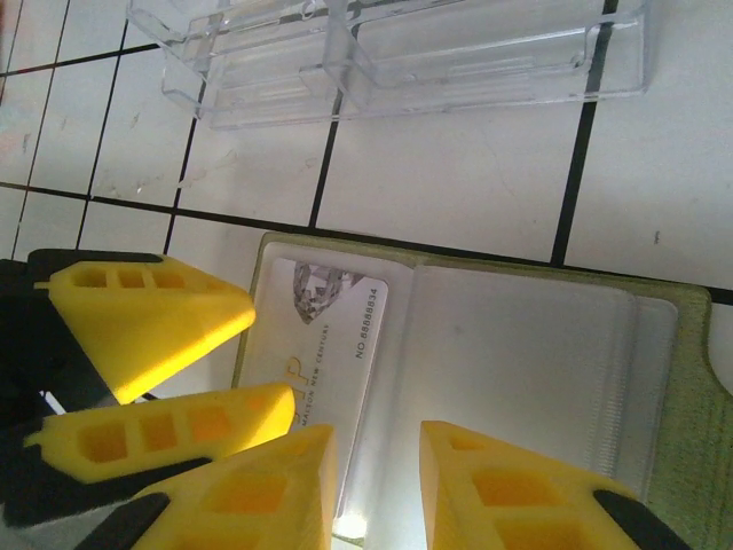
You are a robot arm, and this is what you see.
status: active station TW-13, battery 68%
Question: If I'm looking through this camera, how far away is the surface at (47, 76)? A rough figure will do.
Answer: 36 cm

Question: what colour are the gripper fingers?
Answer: the gripper fingers are yellow.

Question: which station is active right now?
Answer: the active station is TW-13.

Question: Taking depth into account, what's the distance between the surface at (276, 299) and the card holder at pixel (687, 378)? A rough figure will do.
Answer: 14 cm

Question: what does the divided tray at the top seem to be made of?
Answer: clear plastic

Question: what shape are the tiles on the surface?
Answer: they look like rectangles marked off by dark lines.

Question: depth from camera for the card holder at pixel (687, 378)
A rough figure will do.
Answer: 12 cm

